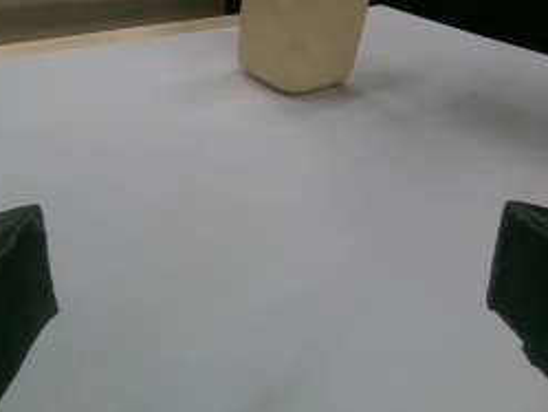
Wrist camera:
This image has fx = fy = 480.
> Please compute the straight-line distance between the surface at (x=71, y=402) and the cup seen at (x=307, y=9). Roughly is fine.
About 30 cm
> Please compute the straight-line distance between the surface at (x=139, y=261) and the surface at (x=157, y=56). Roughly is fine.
About 27 cm
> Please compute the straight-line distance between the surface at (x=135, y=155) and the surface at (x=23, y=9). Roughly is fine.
About 136 cm
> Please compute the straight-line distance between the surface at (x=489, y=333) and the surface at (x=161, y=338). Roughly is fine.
About 14 cm
